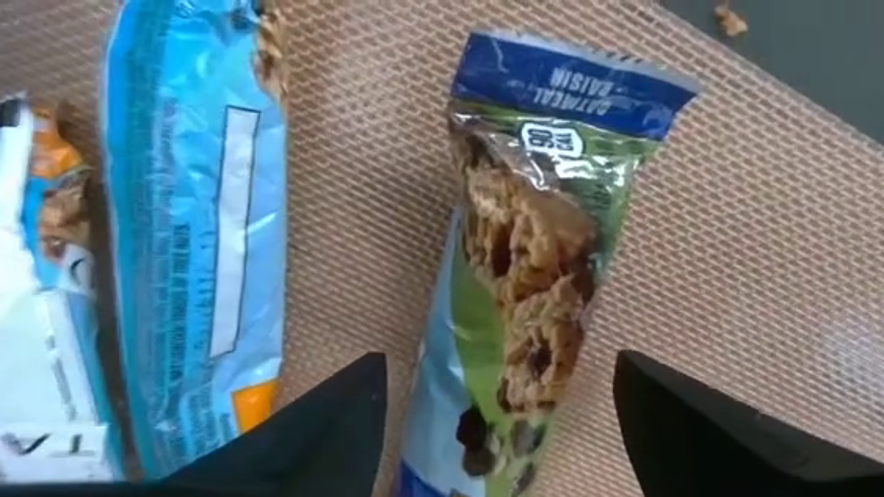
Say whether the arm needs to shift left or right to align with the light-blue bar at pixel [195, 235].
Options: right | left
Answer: left
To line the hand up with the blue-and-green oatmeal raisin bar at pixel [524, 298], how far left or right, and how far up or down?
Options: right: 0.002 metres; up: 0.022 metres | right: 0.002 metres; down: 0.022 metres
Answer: right: 0.002 metres; up: 0.022 metres
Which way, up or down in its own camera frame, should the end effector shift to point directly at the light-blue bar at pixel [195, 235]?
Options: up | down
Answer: up
